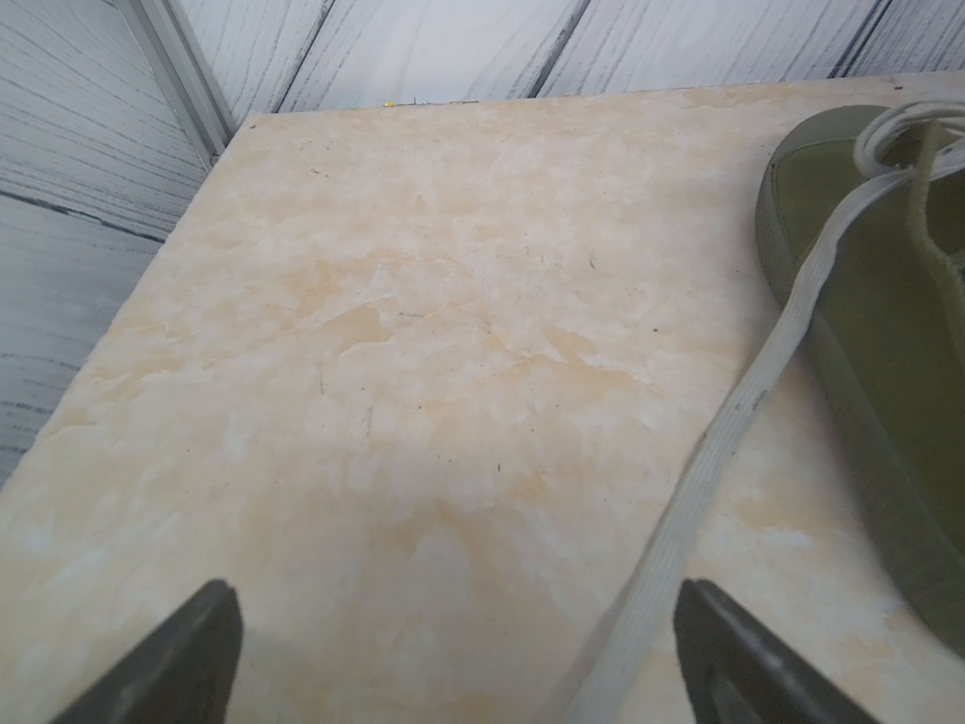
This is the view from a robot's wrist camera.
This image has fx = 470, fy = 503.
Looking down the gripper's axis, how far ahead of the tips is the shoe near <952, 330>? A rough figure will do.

about 3 in

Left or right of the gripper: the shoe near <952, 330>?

right

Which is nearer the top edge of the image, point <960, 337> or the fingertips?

point <960, 337>

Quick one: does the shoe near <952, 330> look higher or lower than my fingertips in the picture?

higher

